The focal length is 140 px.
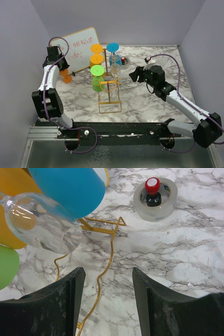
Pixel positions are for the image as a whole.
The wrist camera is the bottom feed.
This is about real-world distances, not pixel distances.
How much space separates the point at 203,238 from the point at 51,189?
0.326m

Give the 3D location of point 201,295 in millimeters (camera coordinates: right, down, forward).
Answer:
(185, 89, 283)

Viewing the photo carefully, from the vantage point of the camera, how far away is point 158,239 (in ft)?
1.156

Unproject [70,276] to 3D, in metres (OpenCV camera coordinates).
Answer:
(-0.035, 0.019, 0.113)

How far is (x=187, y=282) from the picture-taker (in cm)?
29.9

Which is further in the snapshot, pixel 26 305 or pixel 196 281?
pixel 196 281

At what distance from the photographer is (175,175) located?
39.8cm

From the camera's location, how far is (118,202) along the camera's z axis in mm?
435

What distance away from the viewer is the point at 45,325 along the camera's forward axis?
66 mm

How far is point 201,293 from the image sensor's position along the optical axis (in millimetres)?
283

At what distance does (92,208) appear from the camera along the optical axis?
0.211 meters

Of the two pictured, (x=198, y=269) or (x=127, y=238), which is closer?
(x=198, y=269)

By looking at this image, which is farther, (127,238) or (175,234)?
(127,238)

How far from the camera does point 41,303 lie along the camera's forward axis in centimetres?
6.2

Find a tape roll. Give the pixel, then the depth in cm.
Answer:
[156,213], 34.5 cm

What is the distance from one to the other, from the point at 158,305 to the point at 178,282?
276 millimetres

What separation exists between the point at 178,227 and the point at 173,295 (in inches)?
12.43

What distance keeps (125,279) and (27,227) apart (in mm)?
250
